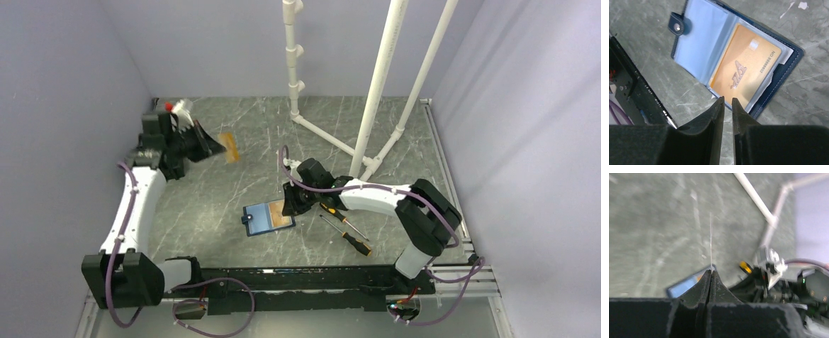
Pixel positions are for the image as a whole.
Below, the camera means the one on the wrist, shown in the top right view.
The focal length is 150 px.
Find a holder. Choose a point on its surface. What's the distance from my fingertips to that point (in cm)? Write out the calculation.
Where the fingertips would meet: at (727, 100), depth: about 14.9 cm
Holder: at (700, 44), depth: about 18.6 cm
Ahead = object depth - fingertip depth = 18.6 - 14.9 = 3.7 cm
Right of the fingertips: about -3.6 cm
Down from the fingertips: about -6.5 cm
Straight-line distance = sqrt(ahead^2 + right^2 + down^2) = sqrt(3.7^2 + (-3.6)^2 + (-6.5)^2) = 8.3 cm
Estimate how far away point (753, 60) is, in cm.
15.5
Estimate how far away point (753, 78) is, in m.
0.160
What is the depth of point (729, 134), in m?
0.209
